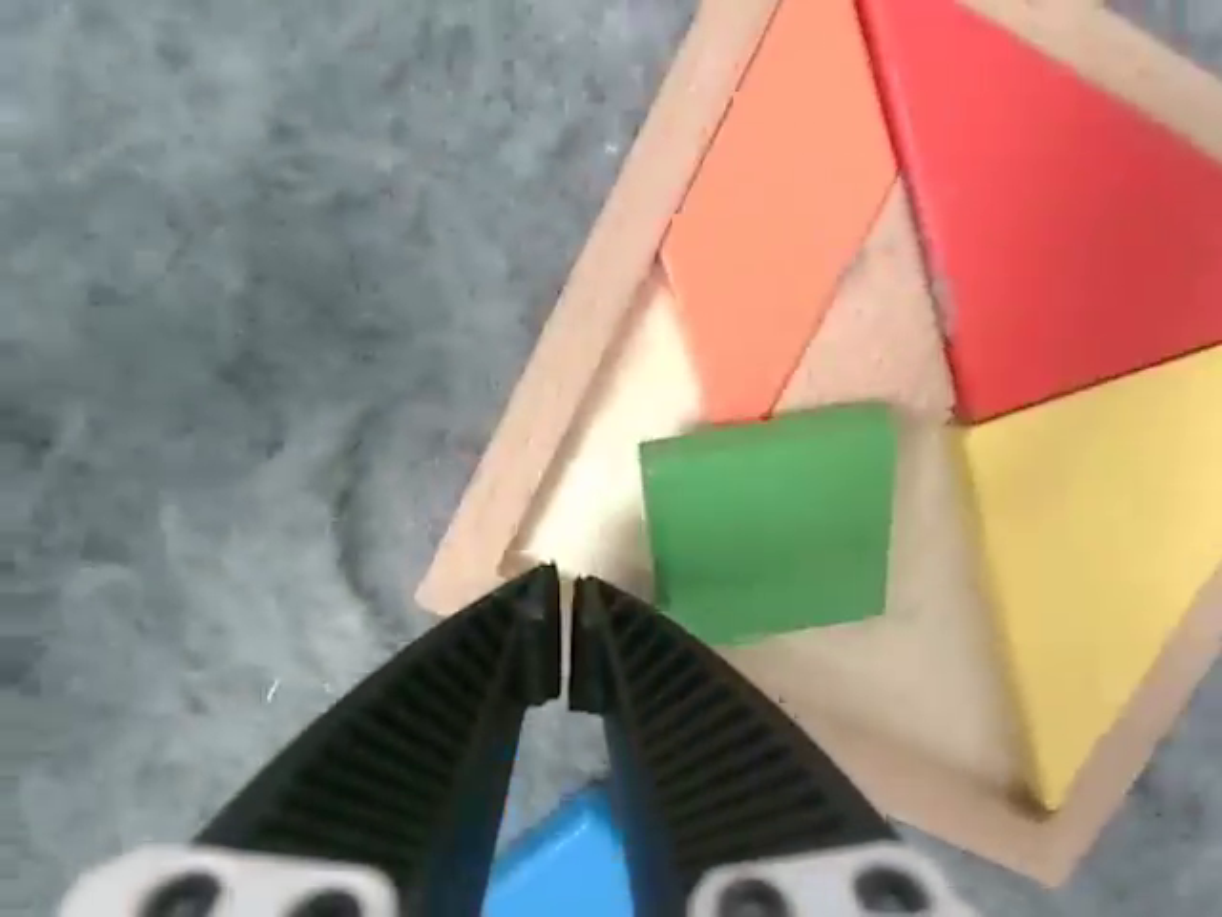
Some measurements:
> I'm about to grab the green square. How wide is it in inches? Tell me briefly.
Best guess: 1.5 inches.
> Let me know the depth of the red triangle seen at [1032, 191]. Measure in inches. Tell me briefly.
I'd say 5.1 inches.
